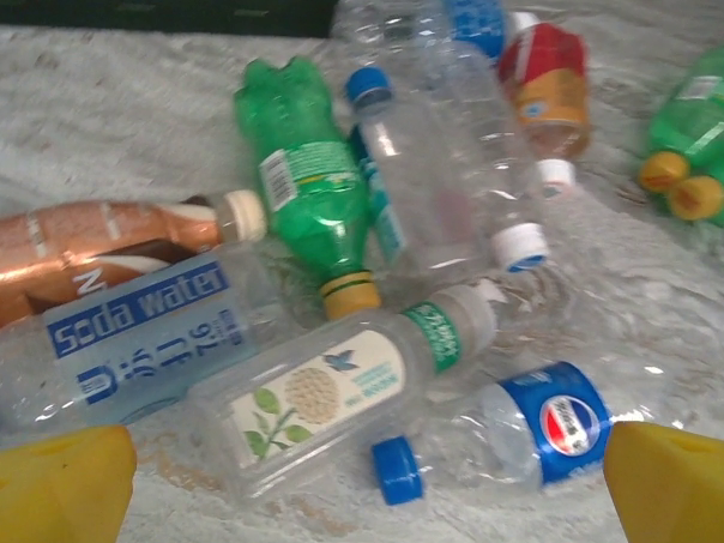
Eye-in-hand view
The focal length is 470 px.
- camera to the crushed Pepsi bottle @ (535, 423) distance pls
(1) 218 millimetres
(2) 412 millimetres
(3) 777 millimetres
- (1)
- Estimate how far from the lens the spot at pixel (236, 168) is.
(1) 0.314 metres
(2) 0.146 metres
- (1)
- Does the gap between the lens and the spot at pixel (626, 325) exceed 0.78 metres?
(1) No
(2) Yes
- (1)
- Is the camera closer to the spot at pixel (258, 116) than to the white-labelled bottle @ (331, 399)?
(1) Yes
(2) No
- (2)
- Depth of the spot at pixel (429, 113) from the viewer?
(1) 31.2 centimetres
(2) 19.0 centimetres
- (1)
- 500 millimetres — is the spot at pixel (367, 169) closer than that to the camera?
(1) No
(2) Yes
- (2)
